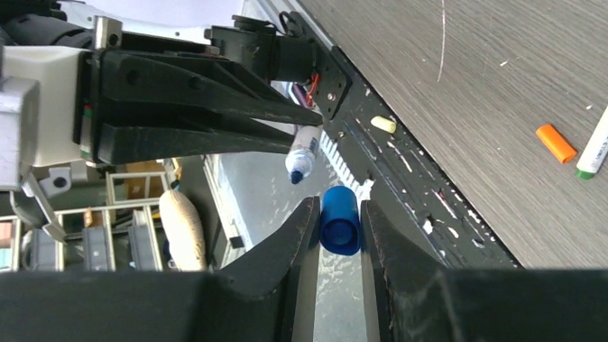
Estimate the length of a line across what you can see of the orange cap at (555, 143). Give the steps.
Real span ≈ 3.2 cm
Edges: (540, 126), (570, 159)
Apparent span = √((570 − 540)² + (159 − 126)²) = 45 px
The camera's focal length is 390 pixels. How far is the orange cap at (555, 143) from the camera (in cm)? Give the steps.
Distance = focal length × real span ÷ apparent span = 390 × 3.2 ÷ 45 = 27.7 cm
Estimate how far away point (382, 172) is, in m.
0.457
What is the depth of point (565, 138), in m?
0.287
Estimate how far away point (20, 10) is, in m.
0.262
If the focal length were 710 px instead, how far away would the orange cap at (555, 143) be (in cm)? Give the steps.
Distance = focal length × real span ÷ apparent span = 710 × 3.2 ÷ 45 = 50.5 cm
